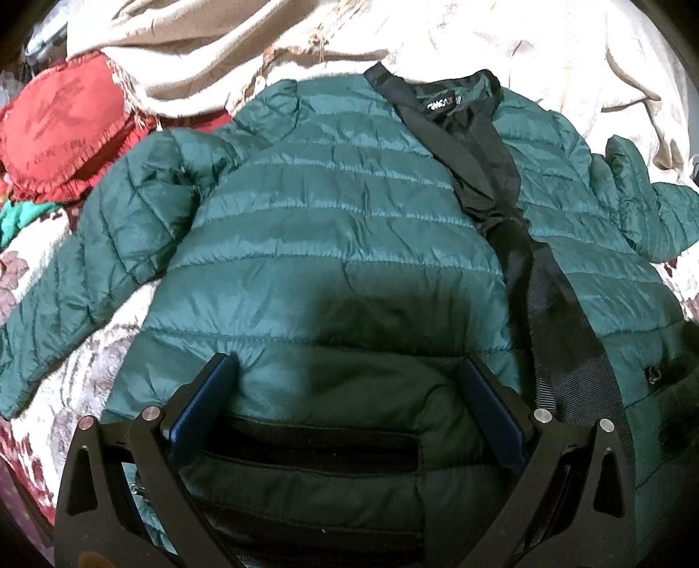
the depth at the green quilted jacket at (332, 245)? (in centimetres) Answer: 14.6 centimetres.
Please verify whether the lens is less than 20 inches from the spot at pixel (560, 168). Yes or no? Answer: Yes.
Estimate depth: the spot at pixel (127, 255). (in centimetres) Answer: 15.1 centimetres.
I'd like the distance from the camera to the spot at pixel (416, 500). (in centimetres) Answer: 6.9 centimetres.
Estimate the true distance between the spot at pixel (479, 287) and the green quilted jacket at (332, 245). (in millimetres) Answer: 83 millimetres.
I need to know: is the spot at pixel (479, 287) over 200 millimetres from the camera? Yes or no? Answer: No.
